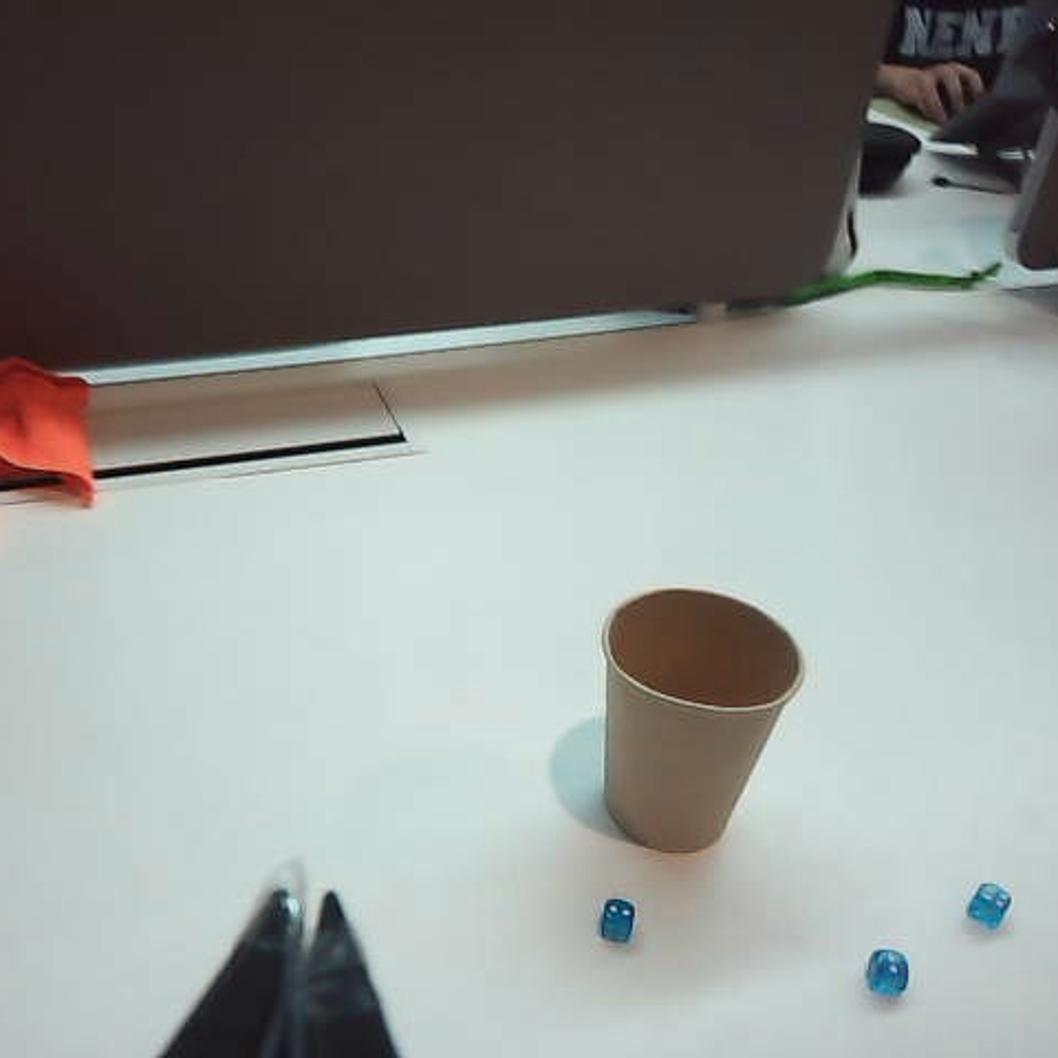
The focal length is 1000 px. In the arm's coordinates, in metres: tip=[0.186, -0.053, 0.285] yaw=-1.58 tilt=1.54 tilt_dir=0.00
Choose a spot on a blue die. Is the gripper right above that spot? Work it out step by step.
Blue die: at (616, 924)
Where the gripper would land: below the picture
Error right in the picture ≈ 0.082 m
Error up in the picture ≈ 0.194 m
Picture right, in the arm's axes = (cos(yaw), sin(yaw)) = (cos(-1.58), sin(-1.58)) = (-0.009, -1.000)
Picture up, in the arm's axes = (-sin(yaw), cos(yaw)) = (1.000, -0.009)
Move = error right * picture right + error up * picture up = 0.082 * (-0.009, -1.000) + 0.194 * (1.000, -0.009) = (0.193, -0.084) m
Target = tip + move = (0.186, -0.053) + (0.193, -0.084) = (0.379, -0.137) m
Distance to move = sqrt(0.193^2 + (-0.084)^2) = 0.210 m
Lined up (within 0.02 m)? 0.210 >= 0.02, so no
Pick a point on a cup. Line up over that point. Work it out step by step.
Cup: at (699, 666)
Where the gripper would land: below the picture
Error right in the picture ≈ 0.129 m
Error up in the picture ≈ 0.284 m
Picture right, in the arm's axes = (cos(yaw), sin(yaw)) = (cos(-1.58), sin(-1.58)) = (-0.009, -1.000)
Picture up, in the arm's axes = (-sin(yaw), cos(yaw)) = (1.000, -0.009)
Move = error right * picture right + error up * picture up = 0.129 * (-0.009, -1.000) + 0.284 * (1.000, -0.009) = (0.283, -0.132) m
Target = tip + move = (0.186, -0.053) + (0.283, -0.132) = (0.469, -0.185) m
Distance to move = sqrt(0.283^2 + (-0.132)^2) = 0.312 m
Lined up to begin with (within 0.02 m)? 0.312 >= 0.02, so no
